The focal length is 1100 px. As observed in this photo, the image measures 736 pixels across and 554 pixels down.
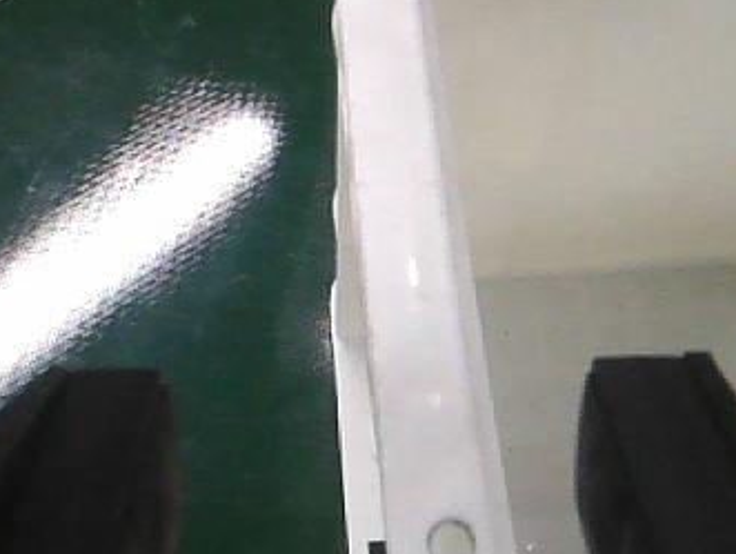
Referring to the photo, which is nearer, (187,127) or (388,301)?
(388,301)

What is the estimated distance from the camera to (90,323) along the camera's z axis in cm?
40.0

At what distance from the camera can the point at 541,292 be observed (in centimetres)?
39.2

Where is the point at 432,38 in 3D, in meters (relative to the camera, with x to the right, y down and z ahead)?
(0.011, -0.042, 0.189)

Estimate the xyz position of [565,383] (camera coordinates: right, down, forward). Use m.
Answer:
(0.067, 0.036, 0.380)

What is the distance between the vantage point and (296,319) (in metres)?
0.402

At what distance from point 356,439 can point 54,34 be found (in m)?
0.213

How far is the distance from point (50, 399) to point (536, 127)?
0.723ft

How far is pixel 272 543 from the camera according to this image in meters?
0.372

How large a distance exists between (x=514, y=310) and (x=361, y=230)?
225 mm

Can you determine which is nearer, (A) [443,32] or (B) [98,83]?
(A) [443,32]

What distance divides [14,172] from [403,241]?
0.292m

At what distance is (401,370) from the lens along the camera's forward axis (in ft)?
0.530

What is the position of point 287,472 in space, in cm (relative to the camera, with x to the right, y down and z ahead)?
(-2.7, 6.5, 38.1)

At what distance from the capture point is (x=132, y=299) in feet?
1.324

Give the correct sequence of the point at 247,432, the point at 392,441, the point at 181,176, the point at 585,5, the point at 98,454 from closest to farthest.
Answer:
the point at 98,454 < the point at 392,441 < the point at 585,5 < the point at 247,432 < the point at 181,176

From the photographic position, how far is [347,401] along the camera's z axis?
15.04 inches

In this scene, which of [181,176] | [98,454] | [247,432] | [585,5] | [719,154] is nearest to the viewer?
[98,454]

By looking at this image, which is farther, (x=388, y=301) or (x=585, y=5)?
(x=585, y=5)

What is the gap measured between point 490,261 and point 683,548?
297 millimetres

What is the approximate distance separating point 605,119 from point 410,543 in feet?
0.598

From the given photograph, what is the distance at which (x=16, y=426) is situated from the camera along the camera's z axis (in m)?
0.099

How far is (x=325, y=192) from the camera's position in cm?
42.4
